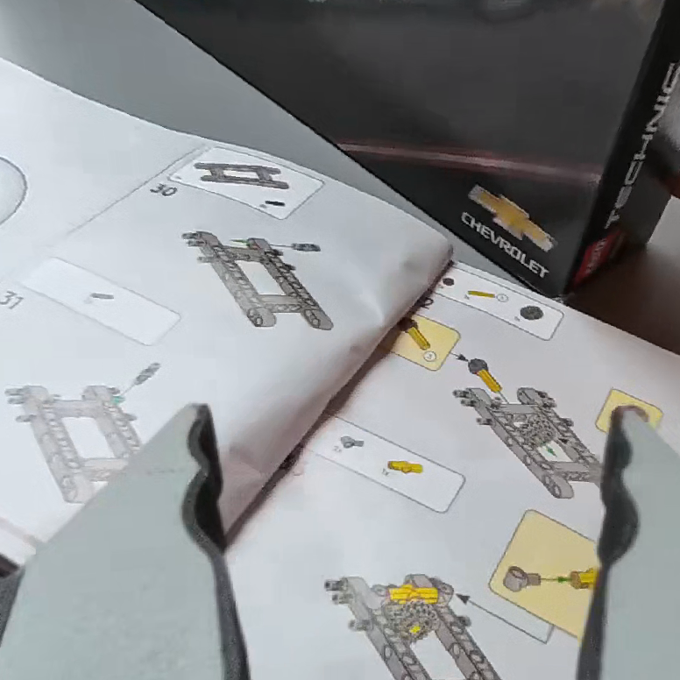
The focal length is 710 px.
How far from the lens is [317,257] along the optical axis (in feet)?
0.90

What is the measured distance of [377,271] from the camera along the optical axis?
0.27 metres

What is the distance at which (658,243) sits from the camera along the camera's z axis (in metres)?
0.32

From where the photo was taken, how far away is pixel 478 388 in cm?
24.8

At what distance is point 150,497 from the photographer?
0.10 m

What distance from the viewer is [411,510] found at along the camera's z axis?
21.1 cm

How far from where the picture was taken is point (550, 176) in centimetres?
26.3
